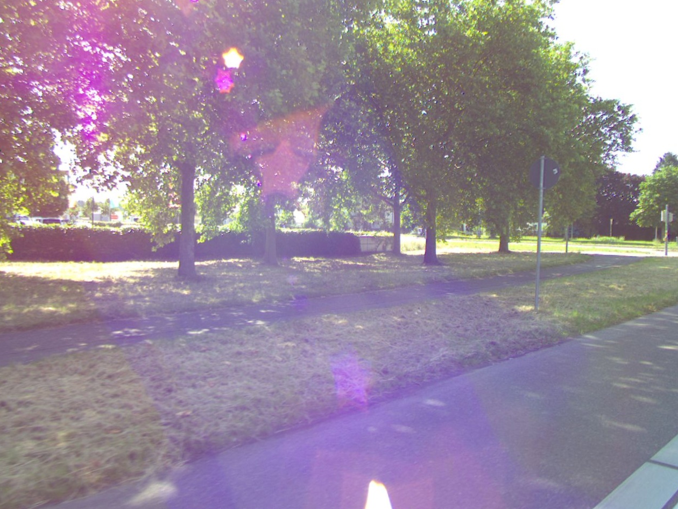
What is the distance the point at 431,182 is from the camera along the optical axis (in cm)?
2238

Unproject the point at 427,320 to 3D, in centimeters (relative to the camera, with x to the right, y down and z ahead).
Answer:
(144, 106, 921)

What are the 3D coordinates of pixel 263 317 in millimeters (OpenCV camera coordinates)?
(-1390, 1103, 9711)

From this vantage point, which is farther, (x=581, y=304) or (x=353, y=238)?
(x=353, y=238)

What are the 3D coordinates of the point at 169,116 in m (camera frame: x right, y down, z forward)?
(-4.08, -3.18, 12.30)

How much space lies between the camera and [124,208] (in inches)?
916

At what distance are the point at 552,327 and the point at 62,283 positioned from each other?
12.9 metres

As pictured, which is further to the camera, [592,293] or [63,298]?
[592,293]

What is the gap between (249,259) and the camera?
1139 inches

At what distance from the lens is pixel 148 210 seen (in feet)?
80.0

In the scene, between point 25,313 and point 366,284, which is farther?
point 366,284

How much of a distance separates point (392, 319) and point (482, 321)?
4.78 feet

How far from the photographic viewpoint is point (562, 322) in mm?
9183

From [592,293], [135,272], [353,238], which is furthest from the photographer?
[353,238]

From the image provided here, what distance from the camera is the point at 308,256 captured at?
1308 inches

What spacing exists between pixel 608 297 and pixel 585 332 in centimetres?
433

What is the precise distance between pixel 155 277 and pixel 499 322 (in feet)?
41.8

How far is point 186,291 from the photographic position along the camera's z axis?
13430 mm

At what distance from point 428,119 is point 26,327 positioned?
17.5 metres

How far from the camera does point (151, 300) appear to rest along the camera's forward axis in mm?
11322

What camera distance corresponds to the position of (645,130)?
120ft

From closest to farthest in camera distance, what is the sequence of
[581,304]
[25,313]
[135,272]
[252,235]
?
[25,313]
[581,304]
[135,272]
[252,235]

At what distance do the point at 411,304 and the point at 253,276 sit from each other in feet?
27.7
